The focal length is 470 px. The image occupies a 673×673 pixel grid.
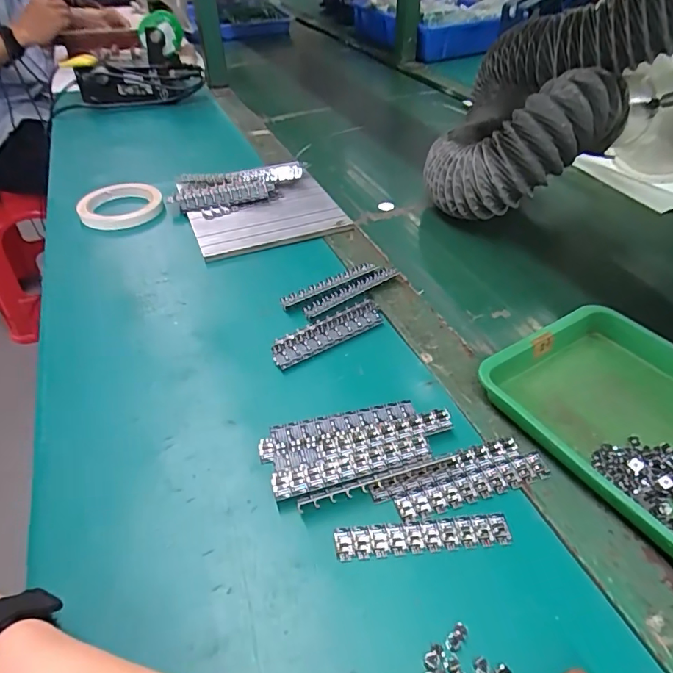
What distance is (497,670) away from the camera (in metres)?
0.243

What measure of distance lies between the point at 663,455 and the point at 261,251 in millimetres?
410

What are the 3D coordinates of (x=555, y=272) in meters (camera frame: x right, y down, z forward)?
(0.233, -0.069, 0.508)

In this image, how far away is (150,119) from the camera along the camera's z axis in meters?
0.859

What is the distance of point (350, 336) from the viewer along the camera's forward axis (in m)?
0.431

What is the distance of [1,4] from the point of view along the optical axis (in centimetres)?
105.6

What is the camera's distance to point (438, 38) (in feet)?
3.723

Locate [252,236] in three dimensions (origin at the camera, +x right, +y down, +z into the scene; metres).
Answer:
(-0.098, -0.117, 0.547)

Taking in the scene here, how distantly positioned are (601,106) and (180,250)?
0.464m

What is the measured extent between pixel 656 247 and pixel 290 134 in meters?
0.629

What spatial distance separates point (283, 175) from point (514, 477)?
0.482 metres

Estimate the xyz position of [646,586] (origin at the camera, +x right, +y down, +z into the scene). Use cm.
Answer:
(17.8, 14.3, 27.6)

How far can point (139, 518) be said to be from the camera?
30.3 centimetres

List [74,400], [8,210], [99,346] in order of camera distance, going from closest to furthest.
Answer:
[74,400] → [99,346] → [8,210]

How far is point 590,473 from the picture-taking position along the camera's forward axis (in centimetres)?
30.6

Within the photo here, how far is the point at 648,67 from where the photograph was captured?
0.561 metres

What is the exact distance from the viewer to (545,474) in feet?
1.071

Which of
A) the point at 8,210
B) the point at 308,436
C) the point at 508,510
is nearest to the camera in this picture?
the point at 508,510

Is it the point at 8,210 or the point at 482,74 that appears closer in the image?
the point at 482,74

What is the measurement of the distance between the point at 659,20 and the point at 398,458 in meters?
0.529

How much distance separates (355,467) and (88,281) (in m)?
0.341

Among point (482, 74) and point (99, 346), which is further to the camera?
point (482, 74)

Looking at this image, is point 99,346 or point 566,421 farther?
point 99,346
